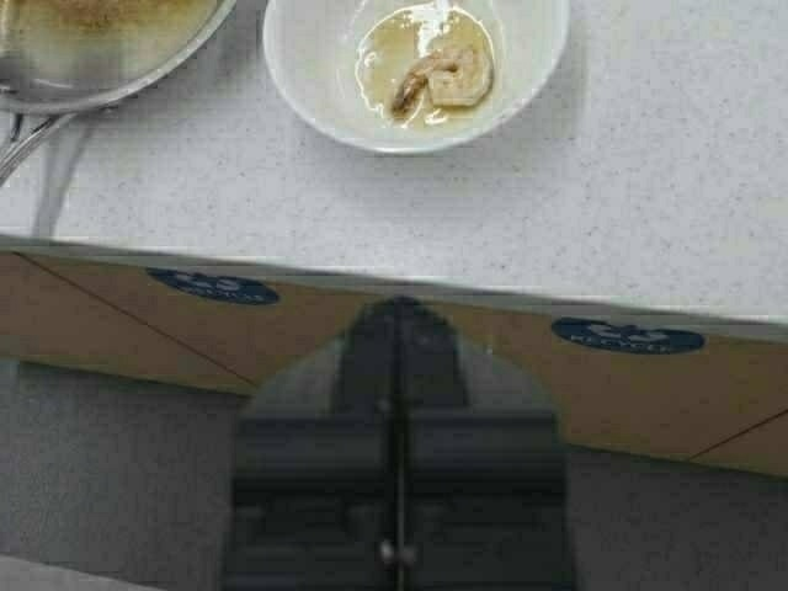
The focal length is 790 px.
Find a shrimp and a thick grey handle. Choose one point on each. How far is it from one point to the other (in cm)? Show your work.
Shrimp: pixel (456, 73), depth ≈ 40.9 cm
Thick grey handle: pixel (17, 147), depth ≈ 41.5 cm
Gap in the image plane ≈ 23.4 cm
Depth gap = 41.5 - 40.9 = 0.6 cm
Total distance = √(gap in the image plane² + depth gap²) = √(23.4² + 0.6²) = 23.4 cm
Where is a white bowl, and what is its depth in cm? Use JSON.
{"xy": [313, 36], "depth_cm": 41.3}
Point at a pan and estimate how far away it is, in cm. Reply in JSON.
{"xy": [75, 56], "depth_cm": 44.2}
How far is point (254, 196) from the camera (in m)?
0.418
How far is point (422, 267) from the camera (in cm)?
39.7
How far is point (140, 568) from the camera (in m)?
1.216
